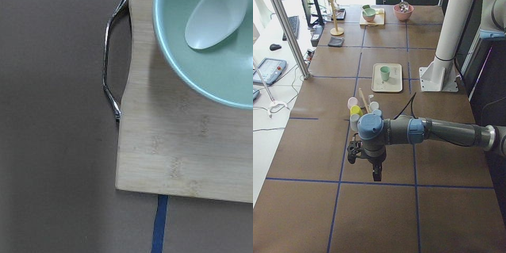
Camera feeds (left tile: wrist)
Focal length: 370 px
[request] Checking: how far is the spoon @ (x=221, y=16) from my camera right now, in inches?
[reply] about 10.7 inches
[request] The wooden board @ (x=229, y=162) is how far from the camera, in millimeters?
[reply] about 318 millimeters
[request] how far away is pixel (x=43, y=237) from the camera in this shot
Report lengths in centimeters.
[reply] about 34.8 centimeters
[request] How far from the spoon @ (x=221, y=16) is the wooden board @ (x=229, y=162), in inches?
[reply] about 4.9 inches
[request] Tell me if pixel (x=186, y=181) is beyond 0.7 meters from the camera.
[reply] no
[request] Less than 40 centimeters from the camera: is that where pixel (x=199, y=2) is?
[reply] yes
